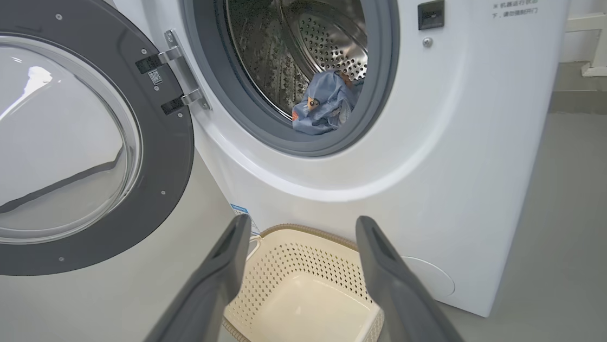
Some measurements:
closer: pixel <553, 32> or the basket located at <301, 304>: pixel <553, 32>
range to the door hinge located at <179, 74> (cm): 45.3
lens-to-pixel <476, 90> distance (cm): 23.3
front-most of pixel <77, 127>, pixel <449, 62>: pixel <449, 62>
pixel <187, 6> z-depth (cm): 37.6
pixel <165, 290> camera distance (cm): 64.4
